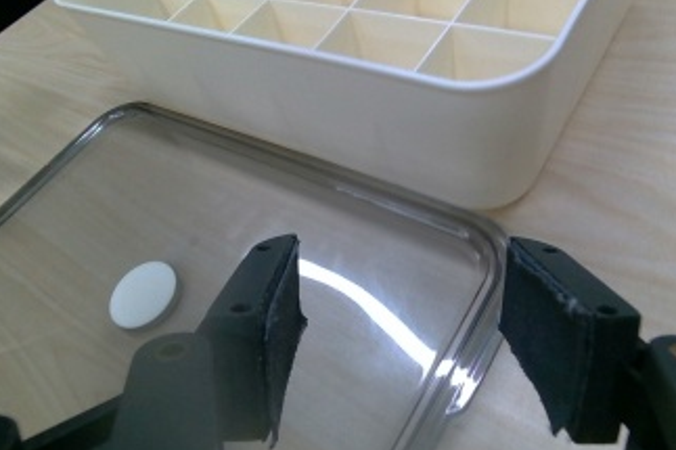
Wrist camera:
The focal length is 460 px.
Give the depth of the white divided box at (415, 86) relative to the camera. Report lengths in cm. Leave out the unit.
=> 15.1
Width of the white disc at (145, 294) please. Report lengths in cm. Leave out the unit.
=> 3.5
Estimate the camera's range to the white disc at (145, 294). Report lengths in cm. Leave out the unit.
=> 21.5
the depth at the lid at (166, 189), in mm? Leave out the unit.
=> 261
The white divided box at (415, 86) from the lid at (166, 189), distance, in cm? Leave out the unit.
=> 17.2
